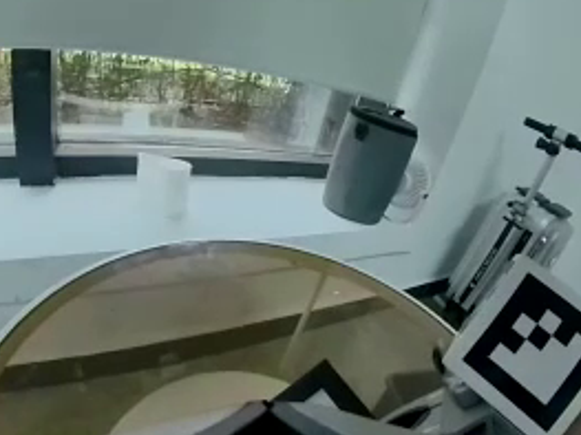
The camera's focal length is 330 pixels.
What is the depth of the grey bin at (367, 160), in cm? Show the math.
True span ≈ 18.6 cm
Edge pixels: (333, 151), (403, 174)
Span in the image = √((403 - 333)² + (174 - 151)²) = 74 px
Distance from the camera = focal length · true span / span in the image = 330 · 18.6 / 74 = 82.9 cm
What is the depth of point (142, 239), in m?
0.588
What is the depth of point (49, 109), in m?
0.574
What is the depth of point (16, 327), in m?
0.292
